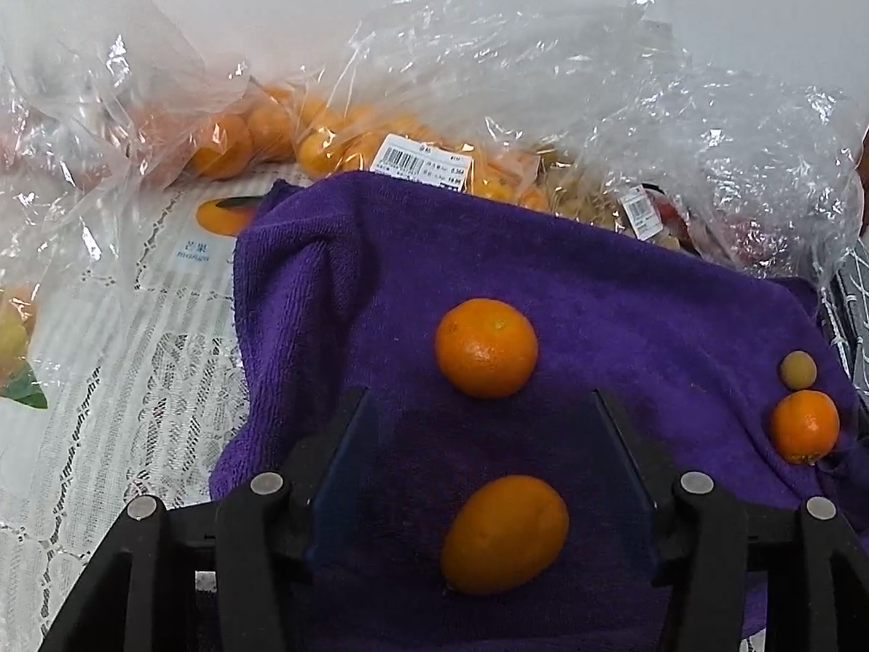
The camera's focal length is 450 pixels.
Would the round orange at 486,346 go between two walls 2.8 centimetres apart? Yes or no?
no
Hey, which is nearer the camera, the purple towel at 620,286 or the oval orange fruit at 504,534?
the oval orange fruit
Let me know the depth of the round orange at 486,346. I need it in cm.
16.4 centimetres
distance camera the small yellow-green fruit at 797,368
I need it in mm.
245 millimetres
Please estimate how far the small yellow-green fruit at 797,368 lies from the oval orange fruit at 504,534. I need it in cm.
24.8 centimetres
